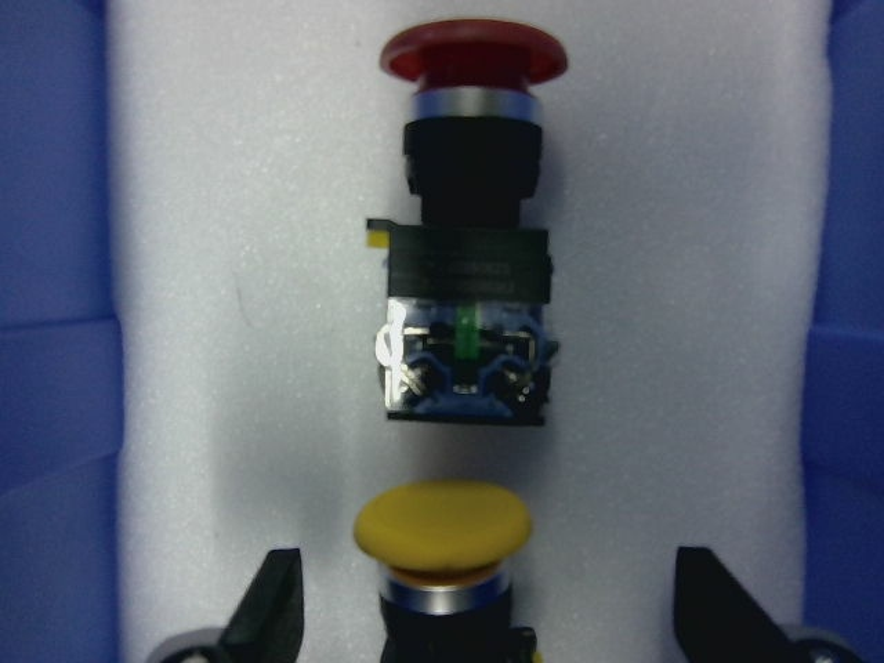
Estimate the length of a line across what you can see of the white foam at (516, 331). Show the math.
Actual size ≈ 16.6 cm
Endpoints: (125, 331), (803, 331)
Size in the image = 803 - 125 = 678 px
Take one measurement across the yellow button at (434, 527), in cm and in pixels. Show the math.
Actual size ≈ 3.9 cm
Endpoints: (354, 527), (529, 527)
Size in the image = 529 - 354 = 175 px
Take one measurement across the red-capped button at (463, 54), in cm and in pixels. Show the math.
Actual size ≈ 3.6 cm
Endpoints: (381, 53), (565, 56)
Size in the image = √((565 - 381)² + (56 - 53)²) = 184 px
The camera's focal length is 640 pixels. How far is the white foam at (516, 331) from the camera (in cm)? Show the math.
Distance from the camera = focal length × actual size / size in the image = 640 × 16.6 / 678 = 15.7 cm
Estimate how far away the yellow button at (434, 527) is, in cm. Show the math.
Distance from the camera = focal length × actual size / size in the image = 640 × 3.9 / 175 = 14.3 cm
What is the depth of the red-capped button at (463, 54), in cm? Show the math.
Distance from the camera = focal length × actual size / size in the image = 640 × 3.6 / 184 = 12.5 cm
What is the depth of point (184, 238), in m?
0.157
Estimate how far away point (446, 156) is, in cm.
12.5
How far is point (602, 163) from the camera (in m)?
0.155
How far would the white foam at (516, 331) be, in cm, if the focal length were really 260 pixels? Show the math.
Distance from the camera = focal length × actual size / size in the image = 260 × 16.6 / 678 = 6.4 cm
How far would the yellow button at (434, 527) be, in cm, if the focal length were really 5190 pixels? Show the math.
Distance from the camera = focal length × actual size / size in the image = 5190 × 3.9 / 175 = 115.7 cm
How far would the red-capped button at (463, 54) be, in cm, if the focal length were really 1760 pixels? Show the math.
Distance from the camera = focal length × actual size / size in the image = 1760 × 3.6 / 184 = 34.4 cm
